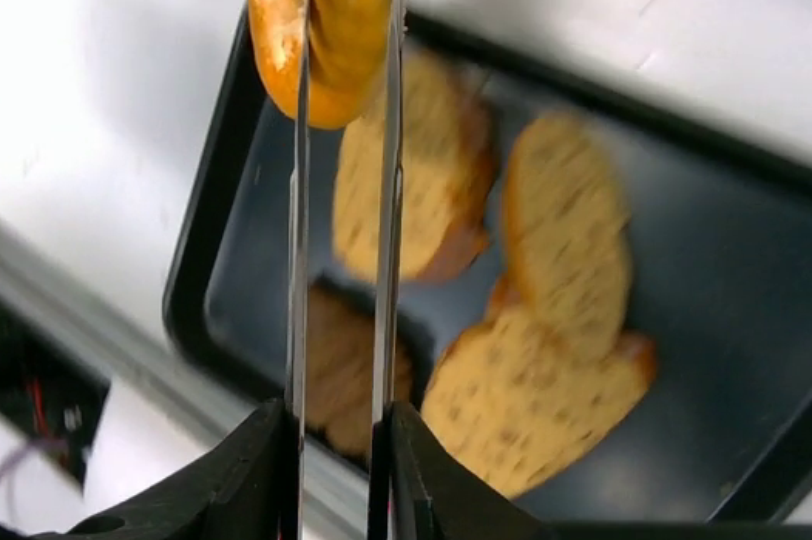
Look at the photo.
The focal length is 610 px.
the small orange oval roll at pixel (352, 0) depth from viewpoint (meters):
0.173
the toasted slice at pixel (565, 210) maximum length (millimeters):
107
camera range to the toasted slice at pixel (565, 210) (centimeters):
26.0
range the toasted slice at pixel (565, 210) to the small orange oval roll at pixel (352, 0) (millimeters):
132
